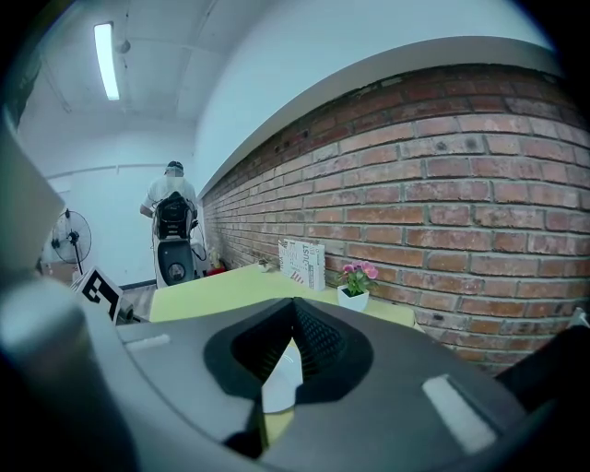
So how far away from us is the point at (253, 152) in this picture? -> 79.7 centimetres
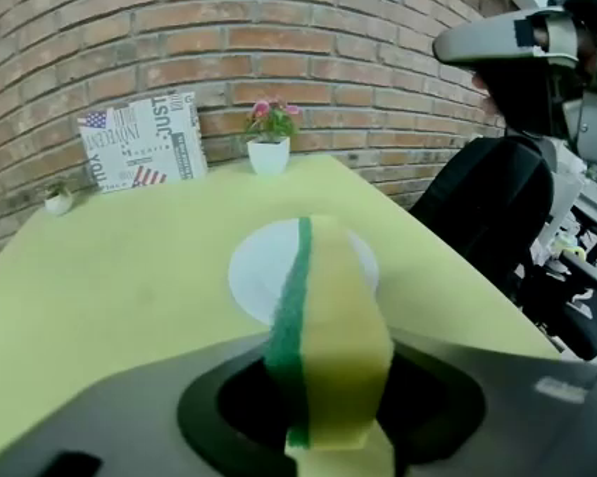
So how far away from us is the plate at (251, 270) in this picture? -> 21.8 centimetres
